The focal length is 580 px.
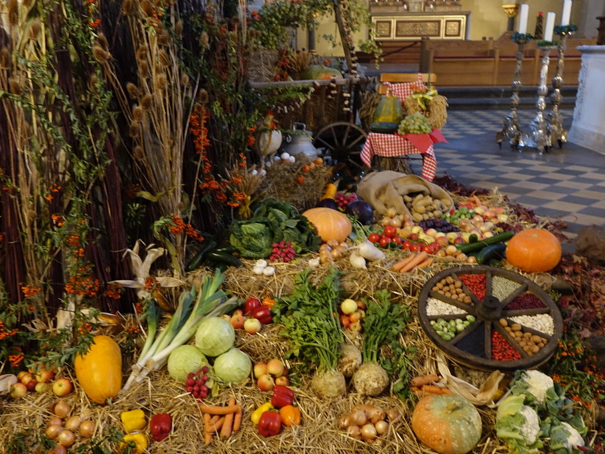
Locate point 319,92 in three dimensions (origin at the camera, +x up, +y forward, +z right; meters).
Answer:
(1.40, 6.11, 0.18)

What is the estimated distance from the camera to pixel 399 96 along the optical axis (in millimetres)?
5721

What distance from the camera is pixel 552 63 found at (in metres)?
14.5

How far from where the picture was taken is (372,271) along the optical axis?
3.60 m

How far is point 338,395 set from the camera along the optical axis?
2973 millimetres

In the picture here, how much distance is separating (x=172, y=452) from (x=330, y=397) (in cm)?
83

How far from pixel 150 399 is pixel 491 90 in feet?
43.0

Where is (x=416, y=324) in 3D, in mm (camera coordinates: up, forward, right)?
(-561, 3315, 651)

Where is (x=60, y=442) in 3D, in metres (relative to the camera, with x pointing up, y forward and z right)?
(-1.03, 2.72, -1.16)

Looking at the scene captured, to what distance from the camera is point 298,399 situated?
297 centimetres

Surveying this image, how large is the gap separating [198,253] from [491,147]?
6.11 m

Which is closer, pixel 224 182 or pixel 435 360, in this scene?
pixel 435 360

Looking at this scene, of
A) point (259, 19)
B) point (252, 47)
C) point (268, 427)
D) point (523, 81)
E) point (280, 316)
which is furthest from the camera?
point (523, 81)

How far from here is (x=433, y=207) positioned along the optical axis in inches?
188

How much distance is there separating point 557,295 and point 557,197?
2.46 metres

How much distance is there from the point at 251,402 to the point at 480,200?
3.33 meters

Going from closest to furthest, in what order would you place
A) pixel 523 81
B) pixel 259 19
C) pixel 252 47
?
pixel 252 47, pixel 259 19, pixel 523 81

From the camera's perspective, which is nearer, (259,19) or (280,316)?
(280,316)

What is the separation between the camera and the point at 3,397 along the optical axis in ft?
9.78

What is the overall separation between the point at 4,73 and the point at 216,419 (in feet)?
6.31

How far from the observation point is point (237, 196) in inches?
154

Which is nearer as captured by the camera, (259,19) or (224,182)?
(224,182)

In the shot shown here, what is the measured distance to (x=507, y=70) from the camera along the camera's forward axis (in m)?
14.7
